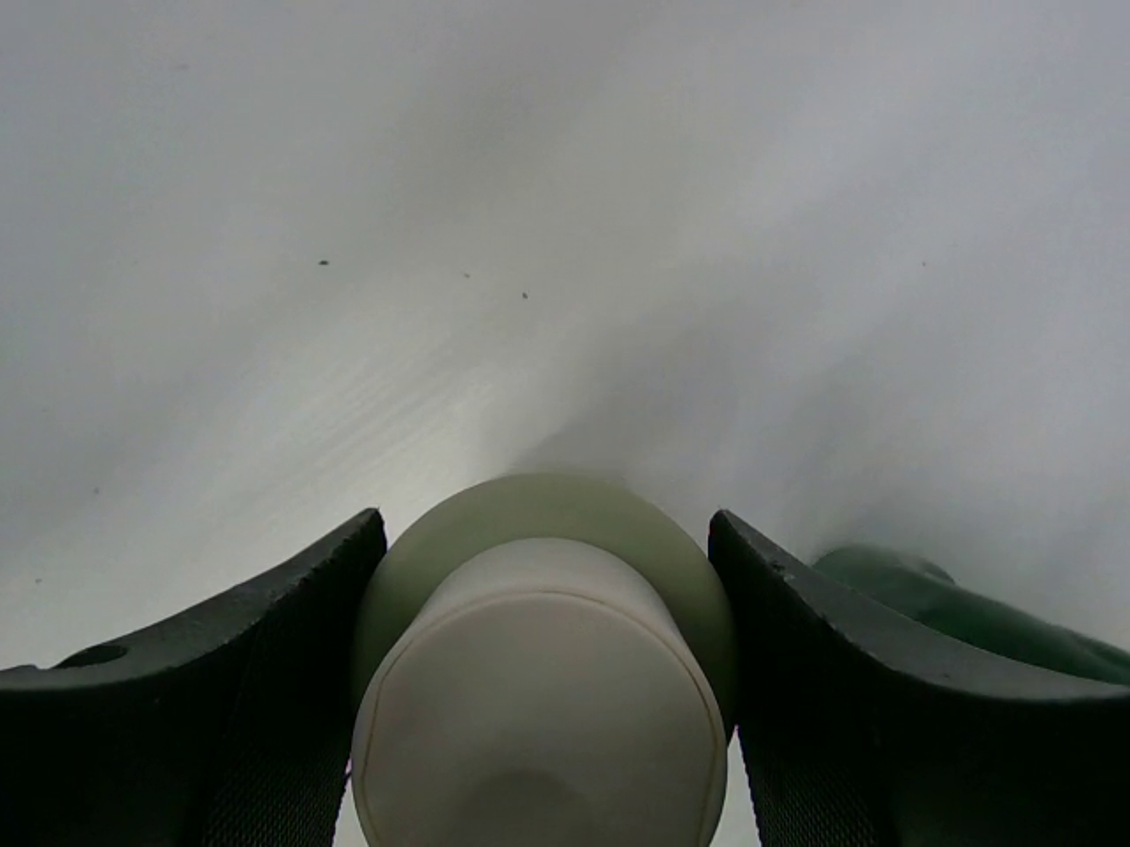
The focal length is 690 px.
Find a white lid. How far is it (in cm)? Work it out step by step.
Pixel: (539, 710)
Edges: (366, 692), (710, 692)
Size in the image = 710 - 366 = 344 px
Actual size ≈ 4.2 cm
Distance from the camera = focal length · actual size / size in the image = 690 · 4.2 / 344 = 8.4 cm
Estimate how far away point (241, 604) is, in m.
0.092
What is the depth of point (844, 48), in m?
0.259
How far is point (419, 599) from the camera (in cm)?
11.2
